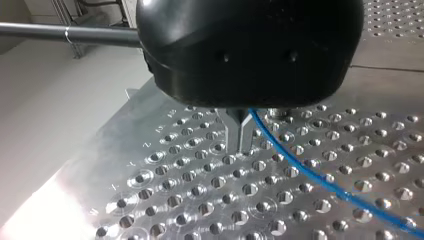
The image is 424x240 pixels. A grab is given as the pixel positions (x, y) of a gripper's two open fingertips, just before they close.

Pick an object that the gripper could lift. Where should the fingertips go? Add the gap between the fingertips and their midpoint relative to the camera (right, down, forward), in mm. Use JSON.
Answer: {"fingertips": [[294, 195], [319, 159]], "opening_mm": 33, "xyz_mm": [55, 29, 180]}

